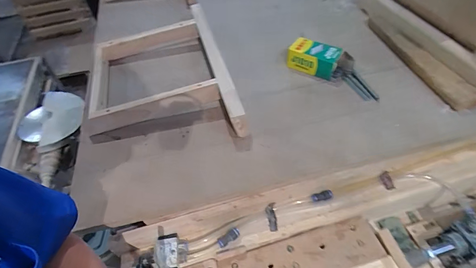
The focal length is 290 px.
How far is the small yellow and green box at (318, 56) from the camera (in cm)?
69.9
